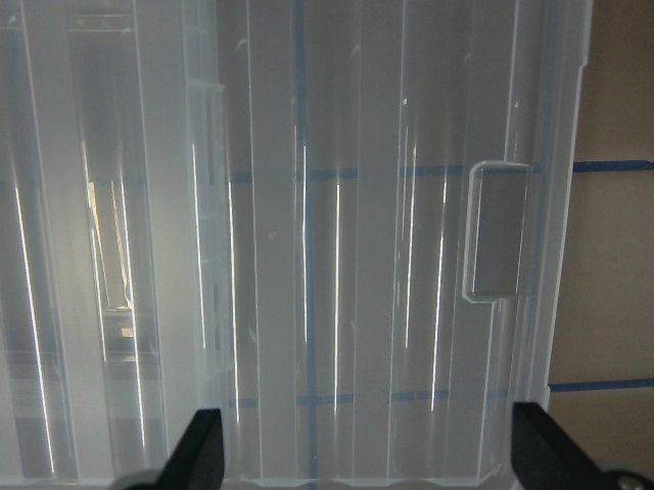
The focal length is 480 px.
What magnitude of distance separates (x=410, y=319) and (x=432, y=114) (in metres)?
0.20

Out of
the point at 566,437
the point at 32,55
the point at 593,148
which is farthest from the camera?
the point at 593,148

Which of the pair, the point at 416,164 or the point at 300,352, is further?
the point at 300,352

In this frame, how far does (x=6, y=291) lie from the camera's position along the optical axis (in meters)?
0.45

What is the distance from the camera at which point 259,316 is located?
0.48 metres

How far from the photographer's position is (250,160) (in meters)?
0.45

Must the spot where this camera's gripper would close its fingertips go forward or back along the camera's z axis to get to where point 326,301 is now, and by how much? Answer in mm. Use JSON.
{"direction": "forward", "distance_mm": 322}

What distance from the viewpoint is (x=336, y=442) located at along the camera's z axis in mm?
517

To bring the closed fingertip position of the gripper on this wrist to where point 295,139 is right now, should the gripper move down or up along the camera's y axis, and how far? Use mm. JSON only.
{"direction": "up", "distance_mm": 157}

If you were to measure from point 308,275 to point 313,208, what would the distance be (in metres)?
0.07

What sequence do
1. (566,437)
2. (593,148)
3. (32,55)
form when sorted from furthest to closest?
(593,148) → (32,55) → (566,437)

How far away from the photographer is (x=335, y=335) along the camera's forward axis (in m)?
0.49

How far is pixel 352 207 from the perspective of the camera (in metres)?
0.46

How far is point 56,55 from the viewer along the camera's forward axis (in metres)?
0.41

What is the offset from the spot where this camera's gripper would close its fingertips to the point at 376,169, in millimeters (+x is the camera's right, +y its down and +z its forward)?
(34, -130, 297)

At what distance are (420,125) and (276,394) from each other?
0.31 metres

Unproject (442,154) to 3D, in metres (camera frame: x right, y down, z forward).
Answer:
(0.109, -0.087, 0.457)

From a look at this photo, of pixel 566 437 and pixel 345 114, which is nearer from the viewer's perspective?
pixel 566 437

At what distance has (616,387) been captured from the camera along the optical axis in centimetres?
52.1

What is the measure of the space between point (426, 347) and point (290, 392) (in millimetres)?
150

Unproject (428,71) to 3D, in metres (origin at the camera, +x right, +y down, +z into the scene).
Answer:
(0.092, -0.161, 0.440)

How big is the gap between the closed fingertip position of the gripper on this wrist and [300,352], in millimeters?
339

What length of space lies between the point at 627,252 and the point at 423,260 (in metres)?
0.21

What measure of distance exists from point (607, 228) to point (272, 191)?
13.35 inches

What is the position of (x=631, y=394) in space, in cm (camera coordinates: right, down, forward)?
(33.4, 16.6, 52.4)

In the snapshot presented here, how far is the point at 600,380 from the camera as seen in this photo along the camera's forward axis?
1.700 feet

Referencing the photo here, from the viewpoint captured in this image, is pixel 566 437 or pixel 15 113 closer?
pixel 566 437
